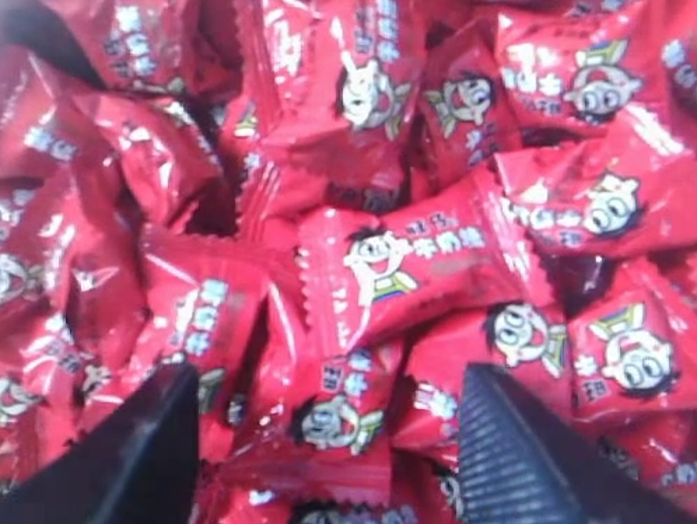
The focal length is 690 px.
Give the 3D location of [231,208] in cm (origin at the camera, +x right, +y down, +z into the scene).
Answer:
(-2.4, -1.1, 14.1)

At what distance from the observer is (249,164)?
0.439ft

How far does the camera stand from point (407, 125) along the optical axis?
122 millimetres

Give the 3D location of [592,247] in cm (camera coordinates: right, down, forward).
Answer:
(4.5, -0.3, 12.8)

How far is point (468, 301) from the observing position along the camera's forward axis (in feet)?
0.418

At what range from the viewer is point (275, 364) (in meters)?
0.126

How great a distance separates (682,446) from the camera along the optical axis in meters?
0.138

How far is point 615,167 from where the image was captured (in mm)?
122

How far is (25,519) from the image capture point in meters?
0.072

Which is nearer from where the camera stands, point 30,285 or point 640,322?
point 640,322

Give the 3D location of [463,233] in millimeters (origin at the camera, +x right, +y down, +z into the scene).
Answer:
(21, -5, 127)

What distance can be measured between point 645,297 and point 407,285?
4.3 cm

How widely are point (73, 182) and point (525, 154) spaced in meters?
0.090

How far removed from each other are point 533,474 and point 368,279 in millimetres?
46

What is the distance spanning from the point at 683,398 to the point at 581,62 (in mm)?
61

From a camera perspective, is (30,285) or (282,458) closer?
(282,458)

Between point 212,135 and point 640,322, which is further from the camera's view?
point 212,135

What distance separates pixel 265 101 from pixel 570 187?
0.060m

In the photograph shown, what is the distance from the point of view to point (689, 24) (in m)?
0.130

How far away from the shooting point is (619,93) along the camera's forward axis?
0.122 metres

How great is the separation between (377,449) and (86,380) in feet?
0.199
